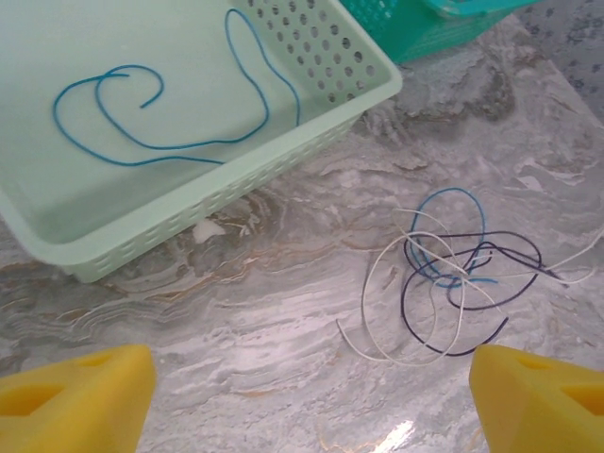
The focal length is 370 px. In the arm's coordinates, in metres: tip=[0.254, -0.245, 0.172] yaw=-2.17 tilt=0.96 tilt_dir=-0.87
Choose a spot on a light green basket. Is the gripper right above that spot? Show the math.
Light green basket: pixel (87, 214)
Spot straight below the gripper: (221, 392)
Offset right in the image ≈ -0.096 m
Offset up in the image ≈ 0.102 m
Image right, in the arm's axes = (cos(yaw), sin(yaw)) = (cos(-2.17), sin(-2.17)) = (-0.564, -0.826)
Image up, in the arm's axes = (-sin(yaw), cos(yaw)) = (0.826, -0.564)
Move = offset right · image right + offset up · image up = -0.096 · (-0.564, -0.826) + 0.102 · (0.826, -0.564) = (0.138, 0.022) m
Goal = tip + move = (0.254, -0.245) + (0.138, 0.022) = (0.392, -0.223) m
Length of the move = √(0.138² + 0.022²) = 0.140 m
Lined up (within 0.02 m)? 0.140 ≥ 0.02, so no
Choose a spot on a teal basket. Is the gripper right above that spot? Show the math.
Teal basket: pixel (410, 28)
Spot straight below the gripper: (221, 392)
Offset right in the image ≈ 0.126 m
Offset up in the image ≈ 0.297 m
Image right, in the arm's axes = (cos(yaw), sin(yaw)) = (cos(-2.17), sin(-2.17)) = (-0.564, -0.826)
Image up, in the arm's axes = (-sin(yaw), cos(yaw)) = (0.826, -0.564)
Move = offset right · image right + offset up · image up = 0.126 · (-0.564, -0.826) + 0.297 · (0.826, -0.564) = (0.174, -0.272) m
Goal = tip + move = (0.254, -0.245) + (0.174, -0.272) = (0.428, -0.517) m
Length of the move = √(0.174² + (-0.272)²) = 0.323 m
Lined up (within 0.02 m)? 0.323 ≥ 0.02, so no
